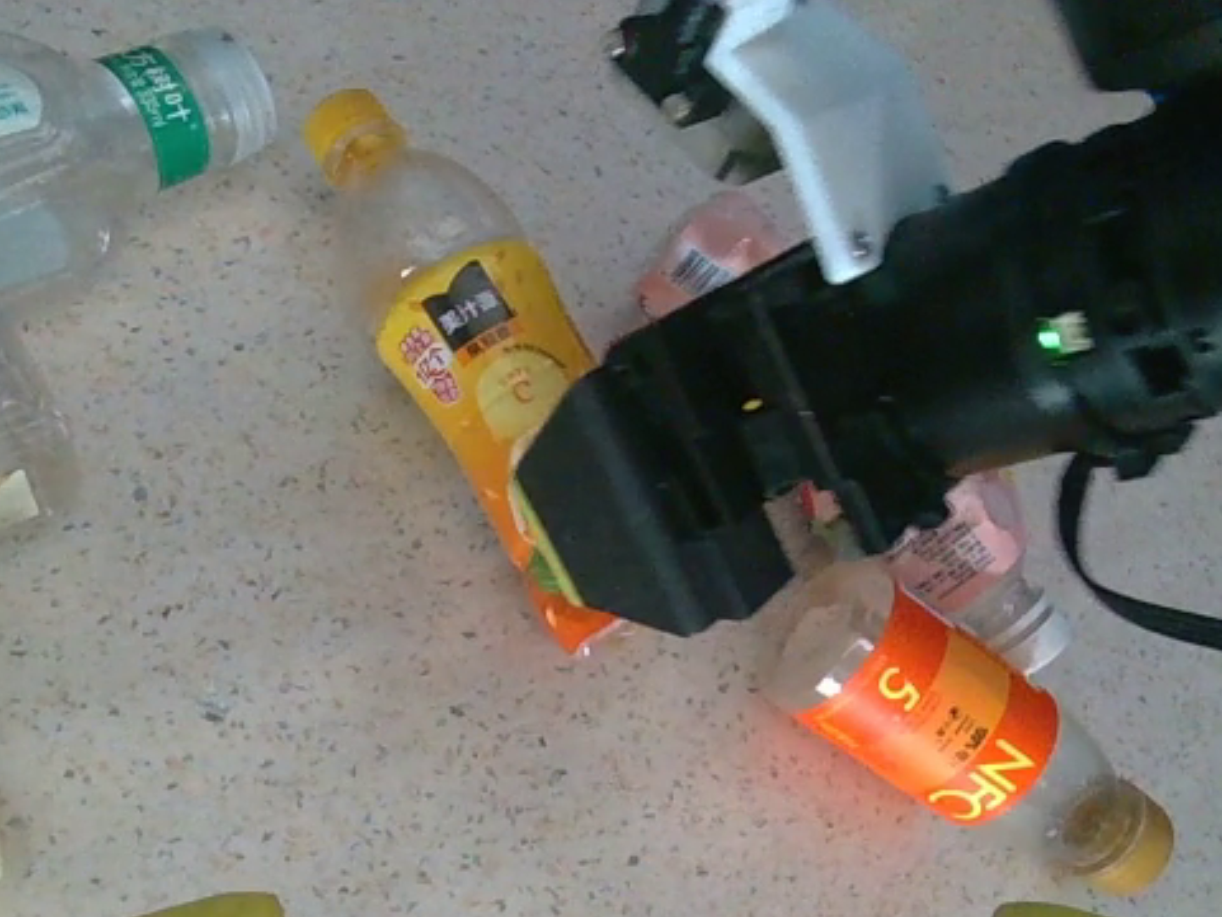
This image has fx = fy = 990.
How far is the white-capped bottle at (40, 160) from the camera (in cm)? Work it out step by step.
Real size ≈ 6.8 cm
Edge pixels: (40, 43), (42, 287)
Apparent size = √((42 - 40)² + (287 - 43)²) = 244 px
Depth = focal length × real size / apparent size = 990 × 6.8 / 244 = 27.6 cm
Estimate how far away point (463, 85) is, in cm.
41.2
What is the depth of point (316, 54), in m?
0.39
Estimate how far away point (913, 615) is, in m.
0.32
